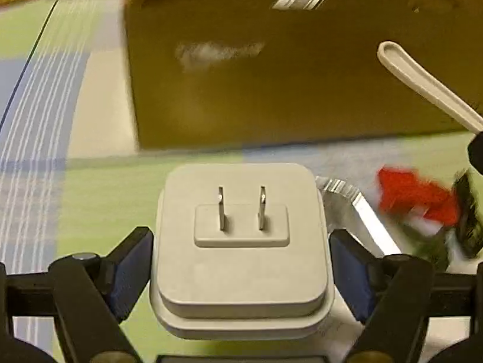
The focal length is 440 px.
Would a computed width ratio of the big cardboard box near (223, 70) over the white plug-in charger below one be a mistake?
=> yes
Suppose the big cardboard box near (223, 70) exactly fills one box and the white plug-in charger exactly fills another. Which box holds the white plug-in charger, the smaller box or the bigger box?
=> the smaller box
